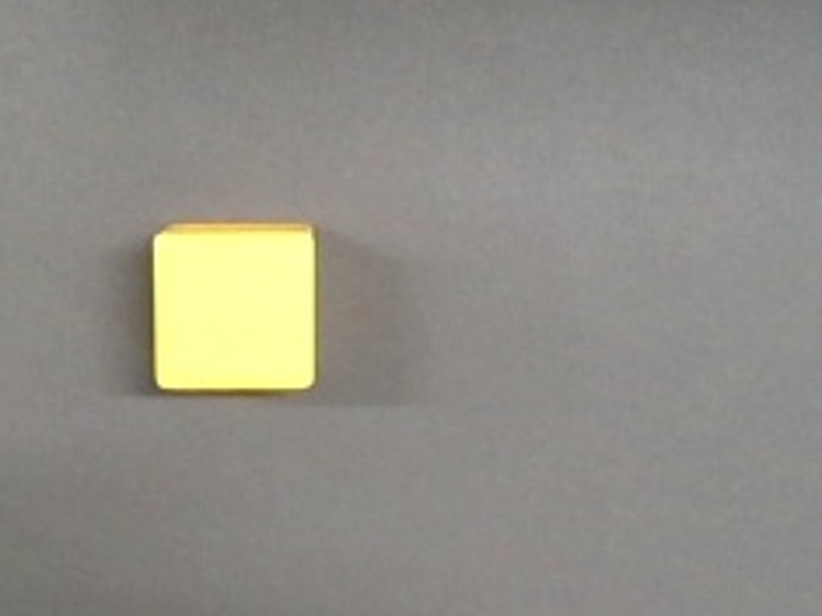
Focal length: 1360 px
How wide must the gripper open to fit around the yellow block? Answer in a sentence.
I'd put it at 4.9 cm.
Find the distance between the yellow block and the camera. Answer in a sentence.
The yellow block sits about 42.4 cm away.
